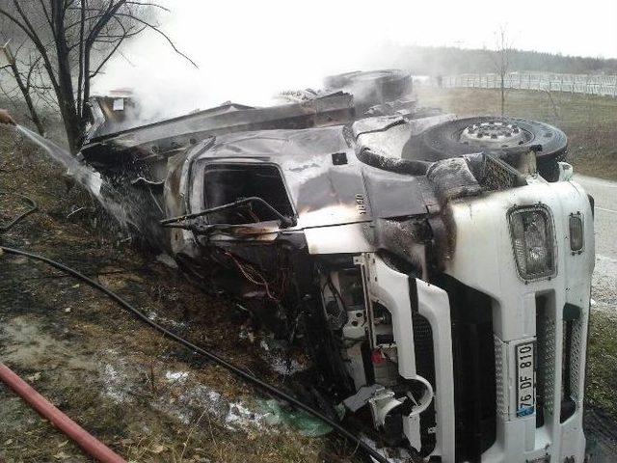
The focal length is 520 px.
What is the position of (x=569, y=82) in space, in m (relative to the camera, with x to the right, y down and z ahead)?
(10.45, -5.97, 21.05)

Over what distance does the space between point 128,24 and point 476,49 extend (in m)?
34.2

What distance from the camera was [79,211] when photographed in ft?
18.1

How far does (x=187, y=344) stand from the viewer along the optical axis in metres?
3.43

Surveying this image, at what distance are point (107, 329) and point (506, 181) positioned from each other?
2.63 metres

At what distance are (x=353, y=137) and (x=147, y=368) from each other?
1993mm

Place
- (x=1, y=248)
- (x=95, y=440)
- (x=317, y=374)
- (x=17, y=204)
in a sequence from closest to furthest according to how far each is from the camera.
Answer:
(x=95, y=440) → (x=317, y=374) → (x=1, y=248) → (x=17, y=204)

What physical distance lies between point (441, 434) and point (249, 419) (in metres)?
1.07

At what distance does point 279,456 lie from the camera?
2764 mm

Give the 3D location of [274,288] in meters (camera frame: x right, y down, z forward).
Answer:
(-0.21, 0.35, 3.21)

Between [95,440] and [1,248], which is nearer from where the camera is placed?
[95,440]

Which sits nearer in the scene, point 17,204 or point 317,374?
point 317,374

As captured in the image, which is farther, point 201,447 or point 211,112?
point 211,112

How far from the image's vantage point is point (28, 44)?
46.2 feet

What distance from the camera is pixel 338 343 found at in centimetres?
308

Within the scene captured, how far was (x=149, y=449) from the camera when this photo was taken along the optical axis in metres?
2.47

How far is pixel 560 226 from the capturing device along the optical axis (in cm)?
265

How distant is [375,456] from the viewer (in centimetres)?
292

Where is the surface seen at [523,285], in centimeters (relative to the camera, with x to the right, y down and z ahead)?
(108, 27, 263)

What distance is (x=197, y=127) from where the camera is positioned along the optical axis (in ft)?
13.8

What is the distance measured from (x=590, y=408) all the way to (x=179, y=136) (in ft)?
12.6

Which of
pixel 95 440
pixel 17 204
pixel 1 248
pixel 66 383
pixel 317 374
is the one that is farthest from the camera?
pixel 17 204

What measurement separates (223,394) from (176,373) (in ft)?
1.01
